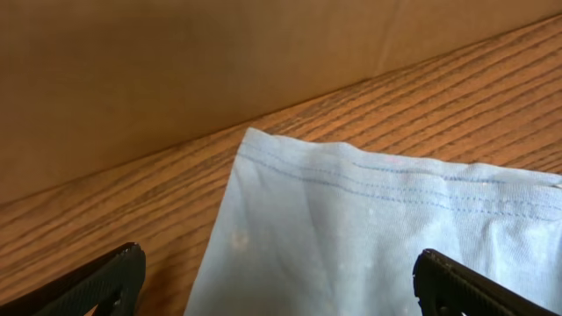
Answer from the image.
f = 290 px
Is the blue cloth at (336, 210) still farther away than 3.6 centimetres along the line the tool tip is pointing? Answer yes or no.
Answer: yes
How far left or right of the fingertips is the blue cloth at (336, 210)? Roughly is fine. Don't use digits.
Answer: right three centimetres
